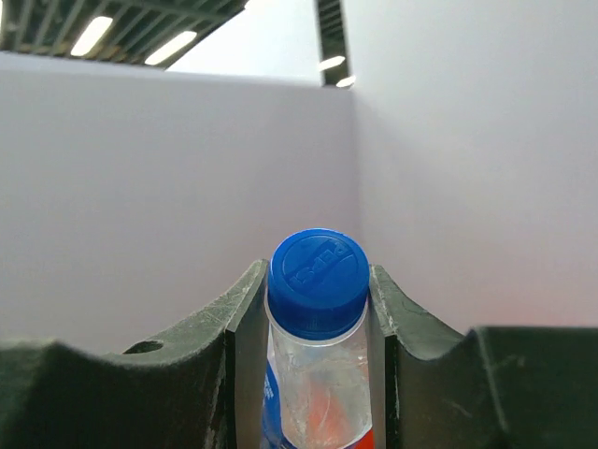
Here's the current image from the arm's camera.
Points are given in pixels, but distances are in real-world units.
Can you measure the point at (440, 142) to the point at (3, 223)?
72.2 cm
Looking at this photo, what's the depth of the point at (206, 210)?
78.0 cm
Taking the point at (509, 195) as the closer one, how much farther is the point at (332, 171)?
28.2 cm
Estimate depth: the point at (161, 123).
74.4 cm
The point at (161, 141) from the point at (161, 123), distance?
3.3 cm
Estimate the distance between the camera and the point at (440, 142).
71.2 cm
